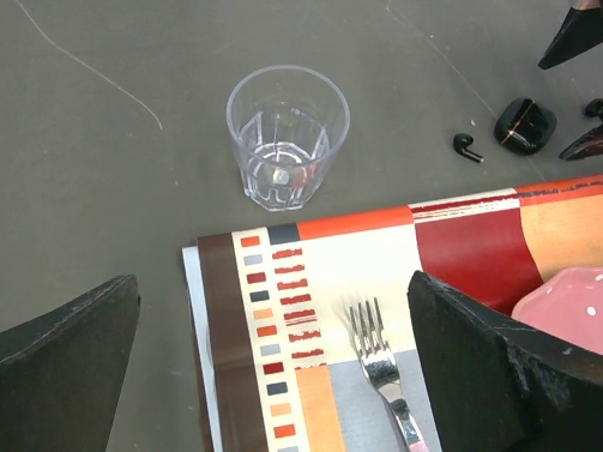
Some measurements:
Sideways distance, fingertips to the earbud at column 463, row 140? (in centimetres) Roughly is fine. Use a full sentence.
Laterally, the earbud at column 463, row 140 lies away from the gripper tips by 17 cm to the right.

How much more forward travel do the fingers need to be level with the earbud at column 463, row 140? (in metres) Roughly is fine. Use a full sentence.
Looking down the gripper's axis, the fingertips are behind the earbud at column 463, row 140 by 0.24 m.

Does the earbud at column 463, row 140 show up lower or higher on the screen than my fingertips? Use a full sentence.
The earbud at column 463, row 140 is higher in the picture.

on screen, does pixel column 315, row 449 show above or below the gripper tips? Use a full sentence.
In the photo, pixel column 315, row 449 is below the gripper tips.

